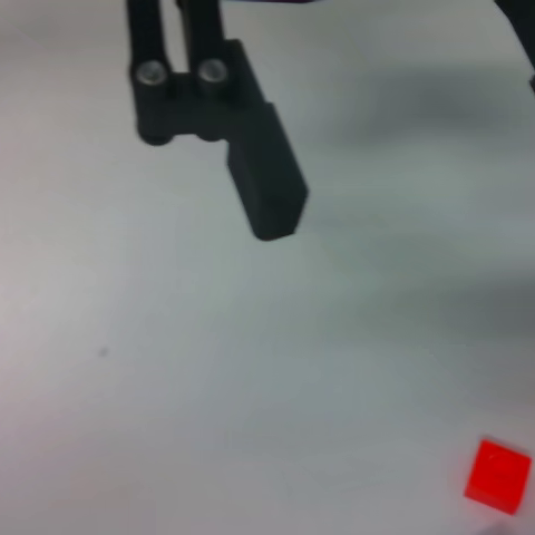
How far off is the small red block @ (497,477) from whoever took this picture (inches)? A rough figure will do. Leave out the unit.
8
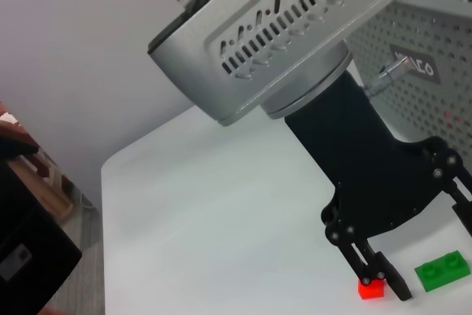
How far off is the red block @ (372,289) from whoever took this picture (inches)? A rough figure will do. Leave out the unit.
13
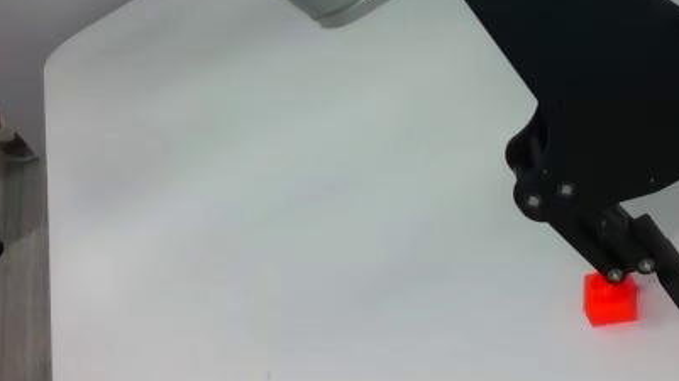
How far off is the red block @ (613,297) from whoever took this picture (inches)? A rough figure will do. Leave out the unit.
13
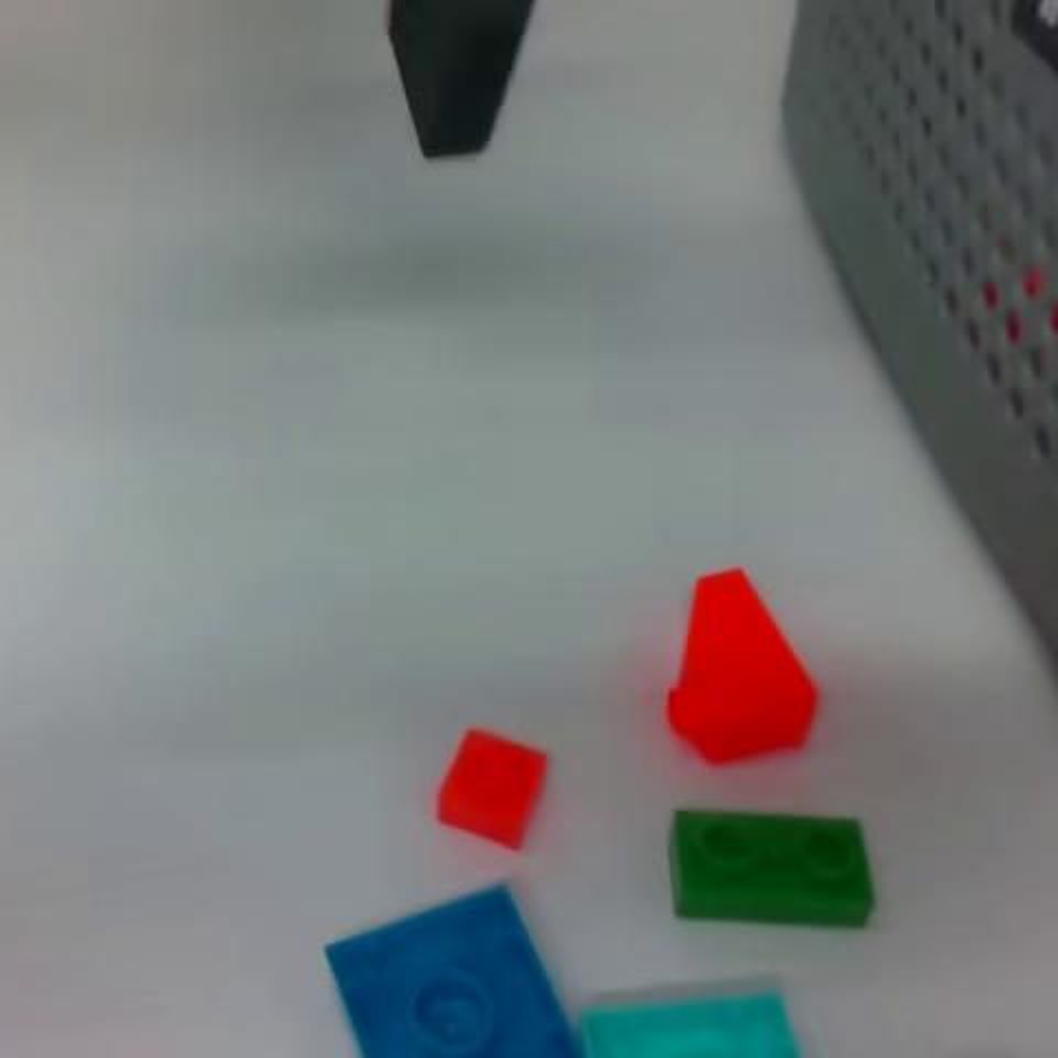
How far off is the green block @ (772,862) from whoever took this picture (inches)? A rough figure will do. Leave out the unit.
9
